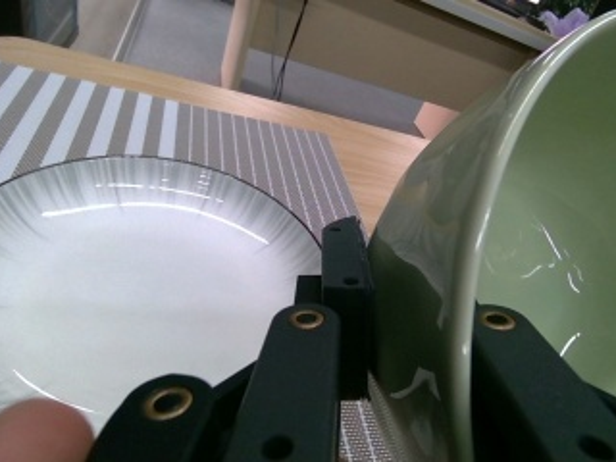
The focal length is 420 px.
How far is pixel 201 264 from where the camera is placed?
0.826 ft

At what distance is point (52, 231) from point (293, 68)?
2.436m

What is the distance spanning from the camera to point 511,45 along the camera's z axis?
1680 millimetres

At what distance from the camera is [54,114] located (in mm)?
323

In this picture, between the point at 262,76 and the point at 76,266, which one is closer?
the point at 76,266

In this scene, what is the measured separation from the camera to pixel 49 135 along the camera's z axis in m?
0.302

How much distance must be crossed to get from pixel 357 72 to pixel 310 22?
273 mm

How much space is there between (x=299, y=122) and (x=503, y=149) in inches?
16.10

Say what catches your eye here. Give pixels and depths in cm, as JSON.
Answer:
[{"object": "striped placemat", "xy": [218, 145], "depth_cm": 36.3}, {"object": "green bowl", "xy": [586, 222], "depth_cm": 11.5}, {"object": "white plate", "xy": [114, 280], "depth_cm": 22.7}]

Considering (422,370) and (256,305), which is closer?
(422,370)

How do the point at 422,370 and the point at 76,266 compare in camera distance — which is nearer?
the point at 422,370

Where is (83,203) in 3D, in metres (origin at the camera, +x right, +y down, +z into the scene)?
(-0.127, -0.016, 0.247)

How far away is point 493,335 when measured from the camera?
0.200ft

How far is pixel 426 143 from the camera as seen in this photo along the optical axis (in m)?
0.529

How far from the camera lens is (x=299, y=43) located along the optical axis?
1.535m

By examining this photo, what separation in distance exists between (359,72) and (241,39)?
1.525 ft

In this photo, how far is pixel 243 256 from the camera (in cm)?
26.4

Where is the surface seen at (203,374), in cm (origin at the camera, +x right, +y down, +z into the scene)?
(-5.0, 6.8, 20.3)
